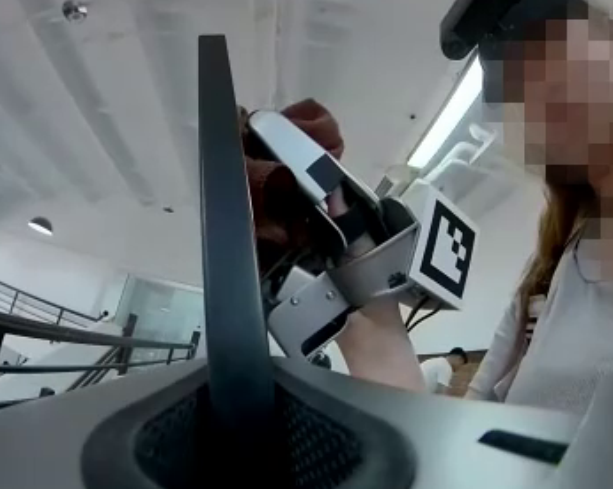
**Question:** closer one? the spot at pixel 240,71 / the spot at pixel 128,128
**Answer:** the spot at pixel 240,71

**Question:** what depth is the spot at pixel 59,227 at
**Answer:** 4.59 m

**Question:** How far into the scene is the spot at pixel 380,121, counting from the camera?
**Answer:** 2.89 m

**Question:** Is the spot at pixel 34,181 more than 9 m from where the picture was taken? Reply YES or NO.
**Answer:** NO

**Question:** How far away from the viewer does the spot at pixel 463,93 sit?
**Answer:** 1.77 m

